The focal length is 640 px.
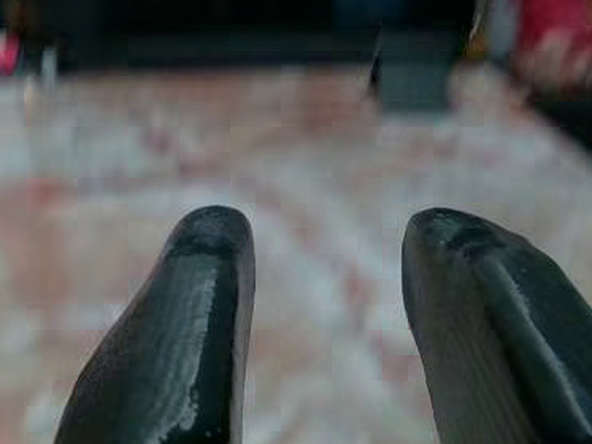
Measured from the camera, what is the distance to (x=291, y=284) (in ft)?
1.09

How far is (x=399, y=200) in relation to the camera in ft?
1.41

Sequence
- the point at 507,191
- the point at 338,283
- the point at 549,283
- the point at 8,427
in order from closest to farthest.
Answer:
1. the point at 549,283
2. the point at 8,427
3. the point at 338,283
4. the point at 507,191

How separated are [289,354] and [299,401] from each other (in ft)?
0.10

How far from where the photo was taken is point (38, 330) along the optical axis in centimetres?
29.5

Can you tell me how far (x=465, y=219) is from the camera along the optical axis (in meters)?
0.09

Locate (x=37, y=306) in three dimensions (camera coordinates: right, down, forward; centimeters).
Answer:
(-13.1, 4.3, 31.4)

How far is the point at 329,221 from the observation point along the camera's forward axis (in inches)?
15.78

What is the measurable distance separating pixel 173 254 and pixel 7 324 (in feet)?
0.85

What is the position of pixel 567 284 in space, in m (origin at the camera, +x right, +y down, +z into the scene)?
(0.030, 0.007, 0.074)

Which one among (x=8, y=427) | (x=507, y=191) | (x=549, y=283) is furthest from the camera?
(x=507, y=191)

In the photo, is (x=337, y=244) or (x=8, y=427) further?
(x=337, y=244)

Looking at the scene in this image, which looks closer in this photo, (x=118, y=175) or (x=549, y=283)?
(x=549, y=283)

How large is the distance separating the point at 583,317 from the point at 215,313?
0.04 meters

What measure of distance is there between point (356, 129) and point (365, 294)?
27.1 cm

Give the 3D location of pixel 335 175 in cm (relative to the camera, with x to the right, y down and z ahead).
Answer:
(2.8, -3.3, 46.9)

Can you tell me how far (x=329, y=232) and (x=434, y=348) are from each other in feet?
0.98

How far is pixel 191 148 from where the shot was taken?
1.731ft

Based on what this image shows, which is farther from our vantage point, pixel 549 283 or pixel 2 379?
pixel 2 379

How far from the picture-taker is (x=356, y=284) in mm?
333

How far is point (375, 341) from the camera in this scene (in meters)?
0.29

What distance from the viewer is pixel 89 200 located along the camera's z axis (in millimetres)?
435

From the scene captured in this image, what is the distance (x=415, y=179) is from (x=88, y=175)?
0.24 meters
